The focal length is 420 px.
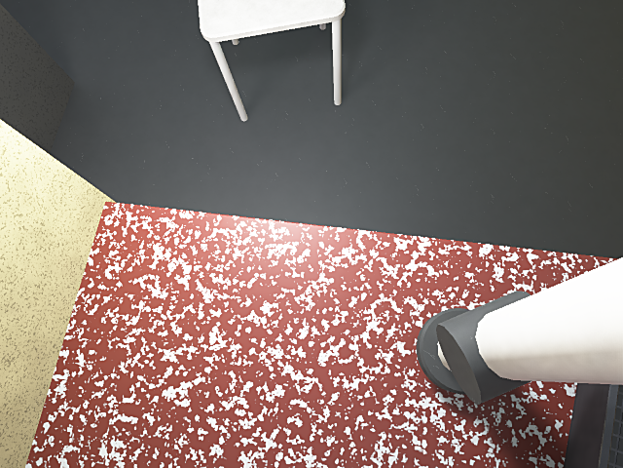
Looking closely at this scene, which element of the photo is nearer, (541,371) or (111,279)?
(541,371)

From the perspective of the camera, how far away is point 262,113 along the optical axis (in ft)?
5.51

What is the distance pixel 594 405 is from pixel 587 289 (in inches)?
13.03

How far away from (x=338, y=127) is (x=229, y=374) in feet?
3.95

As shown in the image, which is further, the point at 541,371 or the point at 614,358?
the point at 541,371

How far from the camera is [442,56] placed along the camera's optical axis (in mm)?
1703

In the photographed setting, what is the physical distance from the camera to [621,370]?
0.22 m

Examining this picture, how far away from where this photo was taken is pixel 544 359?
11.57 inches

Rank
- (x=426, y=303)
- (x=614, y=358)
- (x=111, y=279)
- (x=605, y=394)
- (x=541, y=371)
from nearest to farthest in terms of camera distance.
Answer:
1. (x=614, y=358)
2. (x=541, y=371)
3. (x=605, y=394)
4. (x=426, y=303)
5. (x=111, y=279)

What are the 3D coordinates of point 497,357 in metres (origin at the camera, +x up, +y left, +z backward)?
(-0.111, -0.169, -0.378)

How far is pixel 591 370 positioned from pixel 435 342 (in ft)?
1.18

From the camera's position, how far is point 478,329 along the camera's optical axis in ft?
1.41

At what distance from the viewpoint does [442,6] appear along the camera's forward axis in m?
1.78

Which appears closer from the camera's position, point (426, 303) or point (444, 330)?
point (444, 330)

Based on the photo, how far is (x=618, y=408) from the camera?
58.1 cm

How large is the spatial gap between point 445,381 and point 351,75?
1.41 meters

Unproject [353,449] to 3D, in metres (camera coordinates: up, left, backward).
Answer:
(-0.310, -0.061, -0.600)

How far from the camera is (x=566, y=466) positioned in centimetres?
56.3

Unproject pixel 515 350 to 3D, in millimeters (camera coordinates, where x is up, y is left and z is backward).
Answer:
(-93, -163, -334)

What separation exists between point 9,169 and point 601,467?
74.7 cm

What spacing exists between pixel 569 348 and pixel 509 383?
19.2cm

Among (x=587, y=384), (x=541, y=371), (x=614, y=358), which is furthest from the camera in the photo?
(x=587, y=384)

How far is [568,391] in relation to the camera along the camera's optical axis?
0.60m
